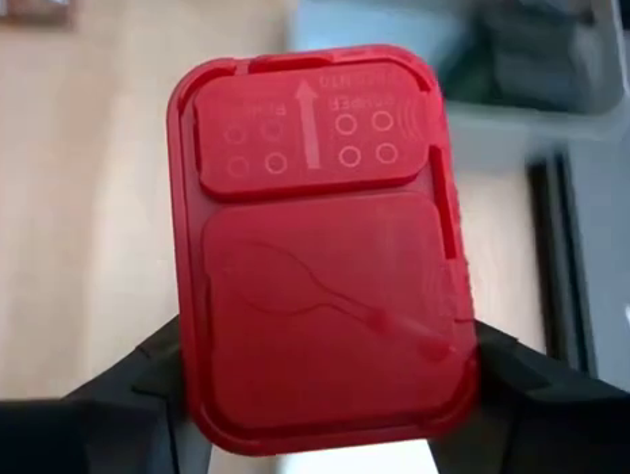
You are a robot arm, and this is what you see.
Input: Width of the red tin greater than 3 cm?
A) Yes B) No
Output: A
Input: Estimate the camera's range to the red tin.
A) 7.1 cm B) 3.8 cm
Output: A
